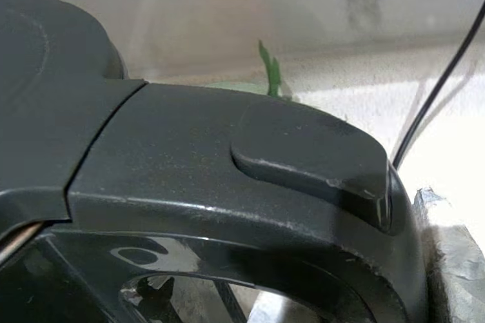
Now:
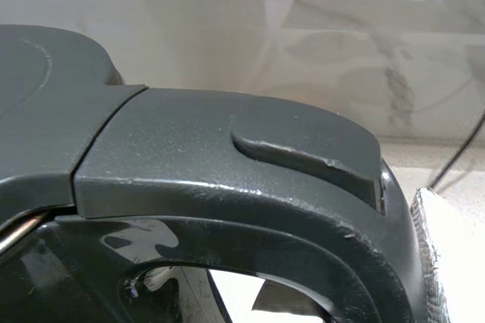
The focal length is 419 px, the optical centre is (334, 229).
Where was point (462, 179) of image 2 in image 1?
[461, 90]
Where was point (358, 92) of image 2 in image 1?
out of view
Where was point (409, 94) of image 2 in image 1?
out of view
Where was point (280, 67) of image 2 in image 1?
out of view
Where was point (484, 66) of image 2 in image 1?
out of view
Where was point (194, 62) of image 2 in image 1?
out of view
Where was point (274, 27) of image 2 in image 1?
out of view
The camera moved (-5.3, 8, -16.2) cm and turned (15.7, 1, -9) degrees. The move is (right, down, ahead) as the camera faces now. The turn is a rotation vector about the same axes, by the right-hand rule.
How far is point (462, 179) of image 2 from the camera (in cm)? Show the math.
Same point in image 1: (461, 90)
Lens distortion: small
Without the rotation = (461, 90) rotated by (-15.7, -1, 9) degrees = (458, 229)
Disparity in y = 229 - 179 = 50 px
Pixels from centre = 229 - 229 = 0 px
Depth = (focal length * move down - pixels from centre * move ahead) / disparity = (419 * 8 - 0 * (-16.2)) / 50 = (3352 - 0) / 50 = 3352 / 50 = 67.0 cm
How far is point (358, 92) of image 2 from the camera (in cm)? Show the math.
Same point in image 1: out of view, so can't triangulate
Estimated depth ~ 62.9 cm
